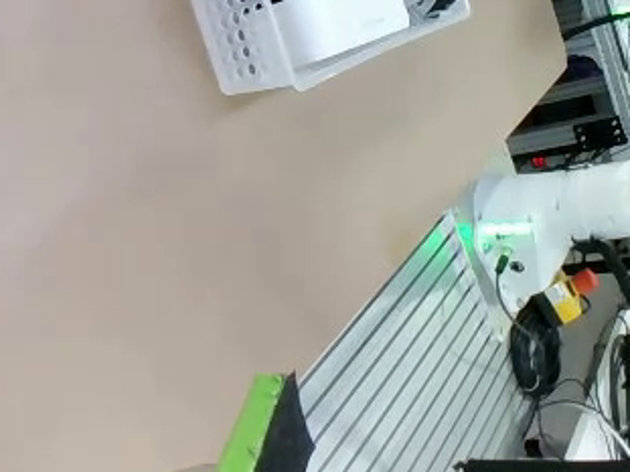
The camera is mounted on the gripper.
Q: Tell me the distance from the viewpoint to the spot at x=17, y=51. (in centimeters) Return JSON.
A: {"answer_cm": 38.9}
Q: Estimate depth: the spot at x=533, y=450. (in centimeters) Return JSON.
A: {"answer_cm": 109.9}
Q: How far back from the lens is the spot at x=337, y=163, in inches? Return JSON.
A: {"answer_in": 24.0}
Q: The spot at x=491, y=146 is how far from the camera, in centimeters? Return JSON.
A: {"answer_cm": 83.4}
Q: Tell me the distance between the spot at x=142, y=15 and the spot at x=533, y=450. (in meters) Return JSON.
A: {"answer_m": 0.921}
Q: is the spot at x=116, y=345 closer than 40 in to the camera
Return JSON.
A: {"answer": true}
